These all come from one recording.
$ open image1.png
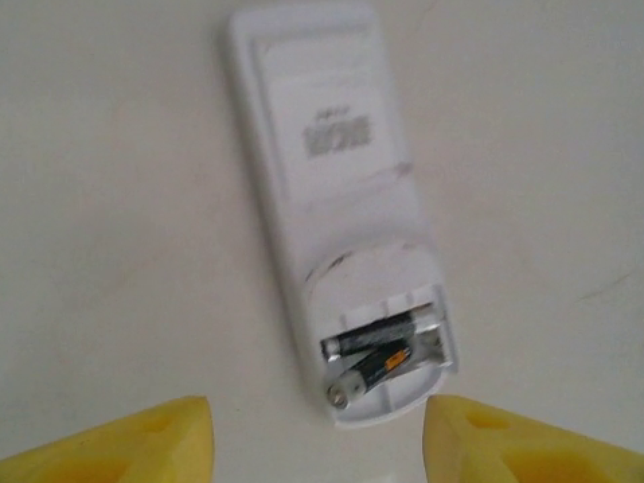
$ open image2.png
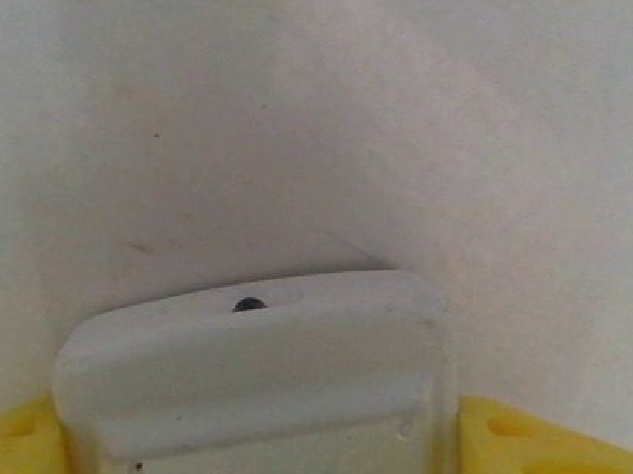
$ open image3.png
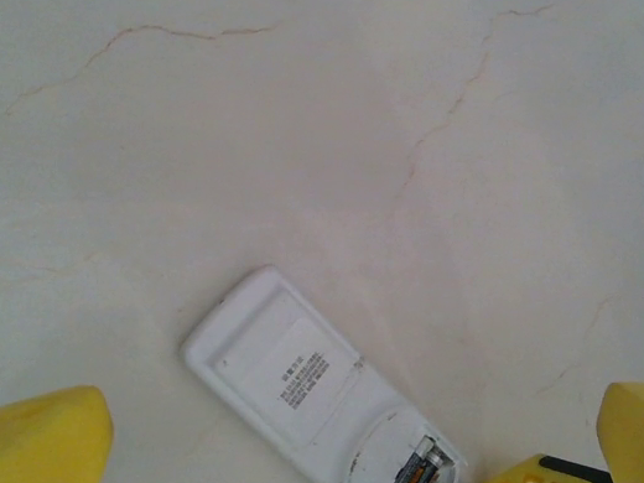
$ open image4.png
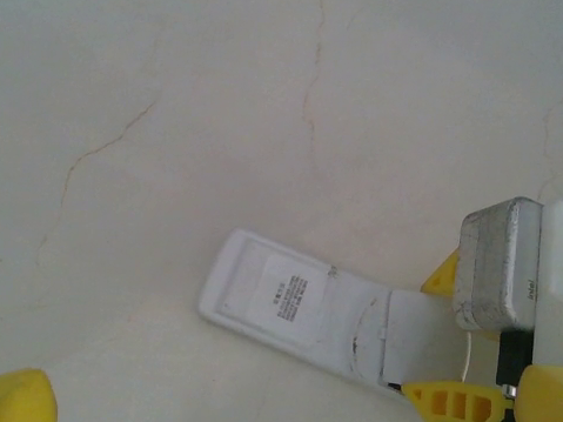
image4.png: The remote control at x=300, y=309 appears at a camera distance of 25.4 cm.
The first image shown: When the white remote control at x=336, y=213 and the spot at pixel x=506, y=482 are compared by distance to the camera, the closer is the spot at pixel x=506, y=482.
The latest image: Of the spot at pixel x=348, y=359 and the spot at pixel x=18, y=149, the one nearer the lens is the spot at pixel x=348, y=359.
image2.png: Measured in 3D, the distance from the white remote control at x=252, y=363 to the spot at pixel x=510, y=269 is 4.7 cm.
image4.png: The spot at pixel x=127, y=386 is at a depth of 24.9 cm.
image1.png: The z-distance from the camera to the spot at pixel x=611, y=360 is 24.5 cm.
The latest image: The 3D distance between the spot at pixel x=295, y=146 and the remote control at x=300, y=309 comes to 10.9 cm.
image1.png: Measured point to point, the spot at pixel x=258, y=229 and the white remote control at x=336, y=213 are 2.8 cm apart.
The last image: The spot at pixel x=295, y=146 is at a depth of 30.5 cm.
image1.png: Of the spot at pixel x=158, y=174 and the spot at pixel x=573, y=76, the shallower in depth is the spot at pixel x=158, y=174.
